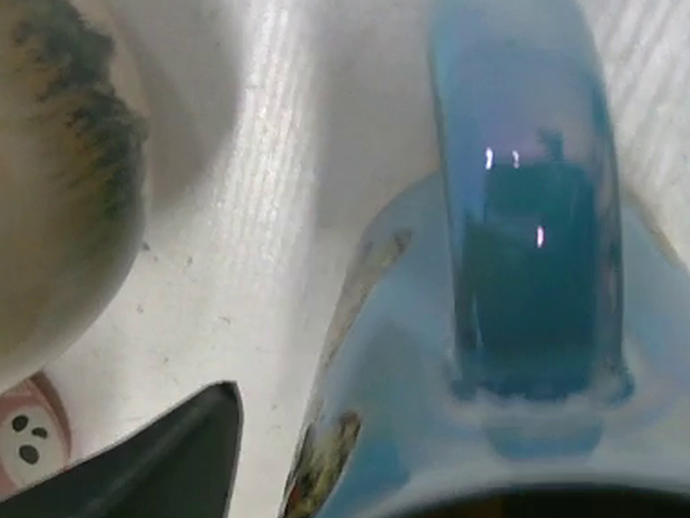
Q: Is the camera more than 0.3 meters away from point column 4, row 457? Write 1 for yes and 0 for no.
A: 0
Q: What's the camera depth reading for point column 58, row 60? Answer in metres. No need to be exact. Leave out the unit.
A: 0.12
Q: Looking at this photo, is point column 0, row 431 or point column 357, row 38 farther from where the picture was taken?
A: point column 0, row 431
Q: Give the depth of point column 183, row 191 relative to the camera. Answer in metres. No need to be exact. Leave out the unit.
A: 0.19
